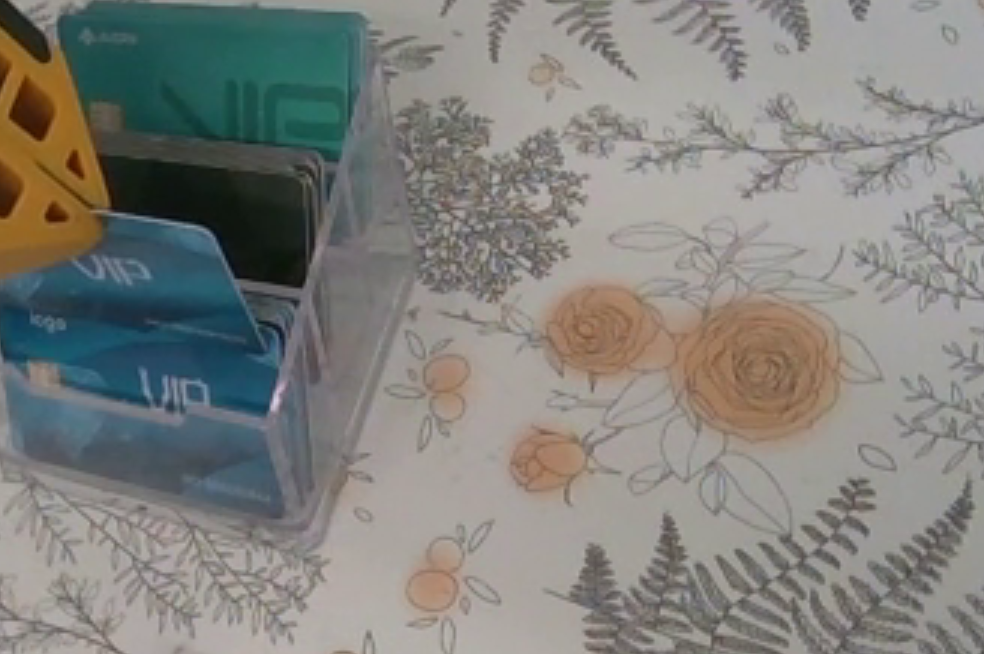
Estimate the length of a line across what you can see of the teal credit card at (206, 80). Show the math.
Physical span ≈ 3.3 cm
Edges: (199, 136), (216, 8)
Span in the image = √((216 − 199)² + (136 − 8)²) = 129 px
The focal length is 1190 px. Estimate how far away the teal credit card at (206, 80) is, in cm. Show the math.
Depth = focal length × physical span ÷ span in the image = 1190 × 3.3 ÷ 129 = 30.4 cm
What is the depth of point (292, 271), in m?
0.299
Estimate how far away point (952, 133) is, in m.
0.307
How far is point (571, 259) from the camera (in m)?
0.327
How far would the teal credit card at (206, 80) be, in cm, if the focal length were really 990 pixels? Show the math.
Depth = focal length × physical span ÷ span in the image = 990 × 3.3 ÷ 129 = 25.3 cm
